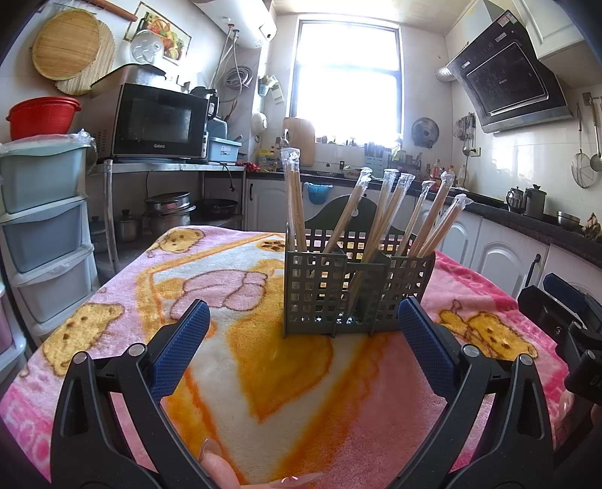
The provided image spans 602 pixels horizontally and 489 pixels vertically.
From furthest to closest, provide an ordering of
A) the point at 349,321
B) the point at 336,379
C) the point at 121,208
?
the point at 121,208, the point at 349,321, the point at 336,379

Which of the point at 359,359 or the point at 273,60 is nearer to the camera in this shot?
the point at 359,359

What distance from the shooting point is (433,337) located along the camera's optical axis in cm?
7.4

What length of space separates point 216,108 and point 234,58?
0.86 m

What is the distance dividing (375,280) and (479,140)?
1.94m

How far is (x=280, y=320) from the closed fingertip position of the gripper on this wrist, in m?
0.17

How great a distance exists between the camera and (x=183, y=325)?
83 millimetres

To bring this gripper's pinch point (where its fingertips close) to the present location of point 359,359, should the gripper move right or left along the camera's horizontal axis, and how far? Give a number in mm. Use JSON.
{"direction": "right", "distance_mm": 64}

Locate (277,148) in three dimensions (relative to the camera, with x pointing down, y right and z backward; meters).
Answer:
(-0.747, -0.189, -1.780)

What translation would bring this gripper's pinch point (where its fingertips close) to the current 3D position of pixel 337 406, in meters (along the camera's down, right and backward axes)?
(0.111, 0.033, -0.034)

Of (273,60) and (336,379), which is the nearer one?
(336,379)

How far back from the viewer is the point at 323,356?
0.23m

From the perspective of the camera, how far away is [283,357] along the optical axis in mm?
224

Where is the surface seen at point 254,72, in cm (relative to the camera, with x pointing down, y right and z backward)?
(-147.6, -40.0, -162.8)

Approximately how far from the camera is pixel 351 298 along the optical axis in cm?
25.5

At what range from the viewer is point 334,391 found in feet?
0.59

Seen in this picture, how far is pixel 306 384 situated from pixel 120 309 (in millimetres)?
272

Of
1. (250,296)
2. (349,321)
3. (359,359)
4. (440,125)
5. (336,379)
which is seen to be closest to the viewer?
(336,379)

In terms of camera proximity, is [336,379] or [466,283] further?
[466,283]

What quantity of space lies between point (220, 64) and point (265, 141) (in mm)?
877

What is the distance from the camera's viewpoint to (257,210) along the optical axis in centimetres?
169.3

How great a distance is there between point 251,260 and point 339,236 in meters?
0.24

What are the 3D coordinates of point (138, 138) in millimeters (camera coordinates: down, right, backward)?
(-343, -545, -587)

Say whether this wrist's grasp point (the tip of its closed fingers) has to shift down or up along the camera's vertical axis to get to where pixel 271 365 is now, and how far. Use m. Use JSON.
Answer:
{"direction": "down", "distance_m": 0.093}

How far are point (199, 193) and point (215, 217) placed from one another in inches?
15.84

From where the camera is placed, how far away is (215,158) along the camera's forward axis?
1292 mm

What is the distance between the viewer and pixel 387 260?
0.793 ft
